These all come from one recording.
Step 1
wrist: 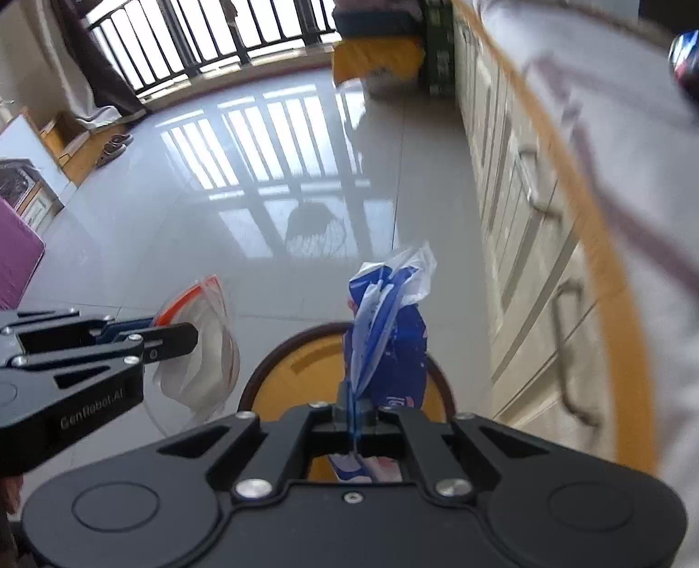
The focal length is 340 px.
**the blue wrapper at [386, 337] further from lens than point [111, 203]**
No.

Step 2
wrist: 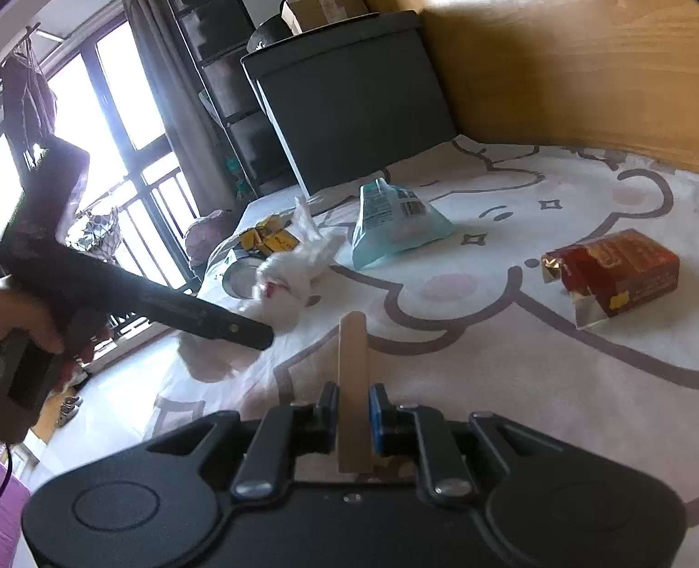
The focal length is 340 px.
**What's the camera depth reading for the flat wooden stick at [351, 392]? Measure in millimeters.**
122 mm.

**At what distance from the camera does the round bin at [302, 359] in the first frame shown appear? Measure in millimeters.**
420 mm.

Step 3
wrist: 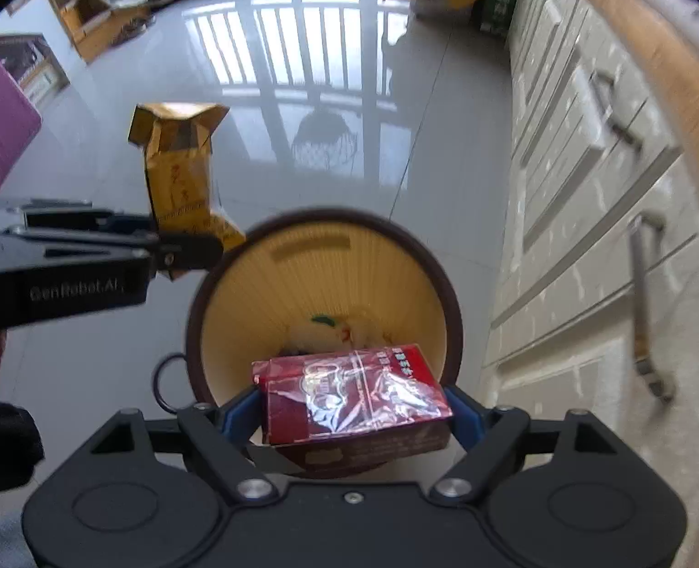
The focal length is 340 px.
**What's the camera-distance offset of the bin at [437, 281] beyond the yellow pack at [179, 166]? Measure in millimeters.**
143 mm.

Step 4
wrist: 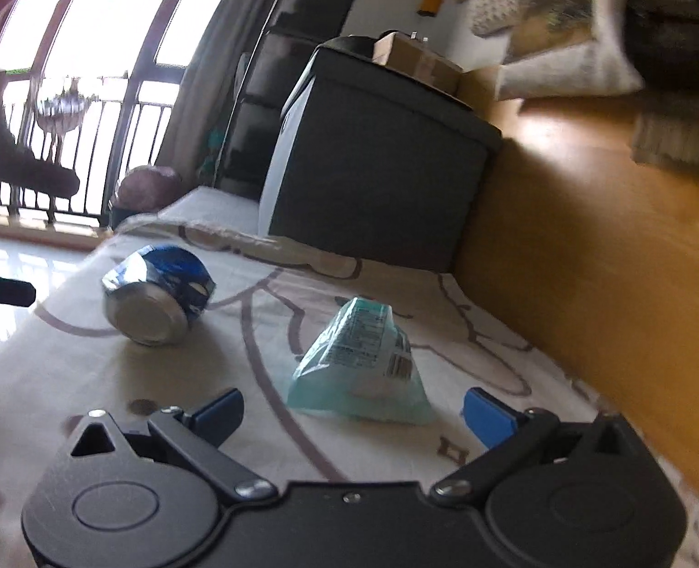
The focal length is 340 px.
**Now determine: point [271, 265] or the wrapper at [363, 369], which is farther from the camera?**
Point [271, 265].

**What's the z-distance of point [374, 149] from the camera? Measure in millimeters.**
516 mm.

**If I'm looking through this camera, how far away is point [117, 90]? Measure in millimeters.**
1375 mm.

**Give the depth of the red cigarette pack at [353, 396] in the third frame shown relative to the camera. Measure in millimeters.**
120 mm.

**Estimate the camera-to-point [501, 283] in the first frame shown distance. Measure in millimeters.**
464 mm.

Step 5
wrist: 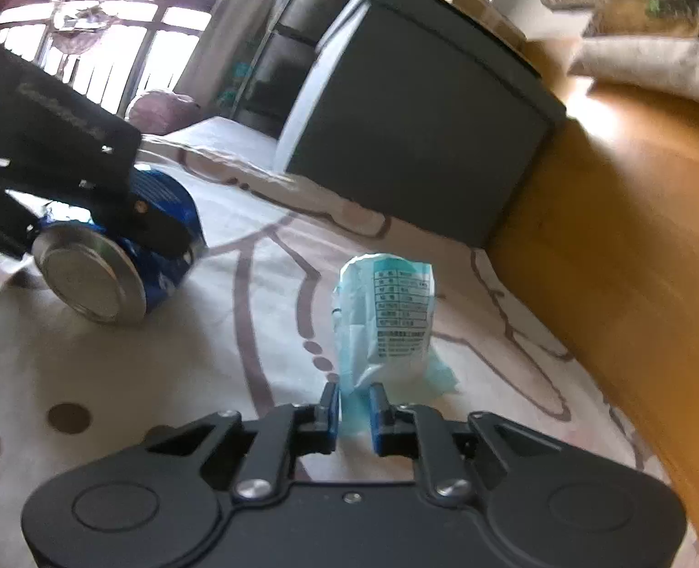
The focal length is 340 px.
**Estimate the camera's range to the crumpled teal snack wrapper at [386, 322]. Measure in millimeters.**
131 mm.

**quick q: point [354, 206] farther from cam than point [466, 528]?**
Yes.

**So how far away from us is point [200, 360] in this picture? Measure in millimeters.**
149 mm.

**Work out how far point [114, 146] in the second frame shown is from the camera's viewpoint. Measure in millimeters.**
1659 mm.

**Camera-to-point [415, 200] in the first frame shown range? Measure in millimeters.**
854 mm.

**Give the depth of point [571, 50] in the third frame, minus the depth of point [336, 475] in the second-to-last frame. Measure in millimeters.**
118 mm.

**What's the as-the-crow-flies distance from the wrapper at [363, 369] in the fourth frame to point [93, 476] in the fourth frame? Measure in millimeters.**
195 mm.

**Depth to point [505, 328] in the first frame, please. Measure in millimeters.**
426 mm.

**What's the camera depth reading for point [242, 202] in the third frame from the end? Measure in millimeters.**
654 mm.

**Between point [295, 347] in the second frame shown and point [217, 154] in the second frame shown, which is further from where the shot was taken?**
Point [217, 154] in the second frame shown.

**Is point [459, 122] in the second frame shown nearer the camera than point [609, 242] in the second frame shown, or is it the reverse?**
Point [609, 242] in the second frame shown.

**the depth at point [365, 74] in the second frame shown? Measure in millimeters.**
577 mm.

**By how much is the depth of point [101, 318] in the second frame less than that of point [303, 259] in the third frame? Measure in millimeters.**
231 mm.

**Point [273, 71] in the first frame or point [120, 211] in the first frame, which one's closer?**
Point [120, 211] in the first frame.

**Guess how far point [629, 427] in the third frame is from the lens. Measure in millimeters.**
115 mm.

